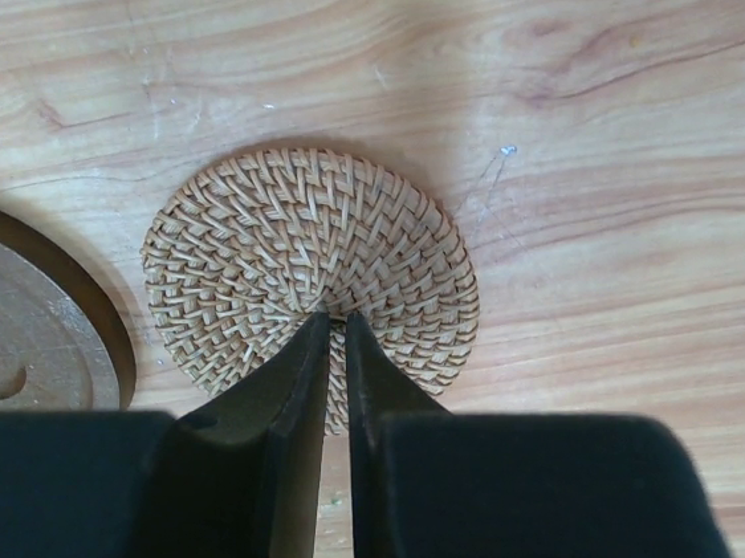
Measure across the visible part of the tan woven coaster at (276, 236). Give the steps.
Physical size ≈ 9.4 cm
Edge pixels: (145, 270), (472, 272)
Apparent size = √((472 − 145)² + (272 − 270)²) = 327 px
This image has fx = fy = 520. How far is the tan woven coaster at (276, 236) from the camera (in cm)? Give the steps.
Distance = focal length × physical size ÷ apparent size = 520 × 9.4 ÷ 327 = 14.9 cm
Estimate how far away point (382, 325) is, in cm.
15.1
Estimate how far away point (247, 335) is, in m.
0.158
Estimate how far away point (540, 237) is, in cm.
13.9
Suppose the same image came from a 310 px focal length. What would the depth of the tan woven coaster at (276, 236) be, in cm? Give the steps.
Distance = focal length × physical size ÷ apparent size = 310 × 9.4 ÷ 327 = 8.9 cm
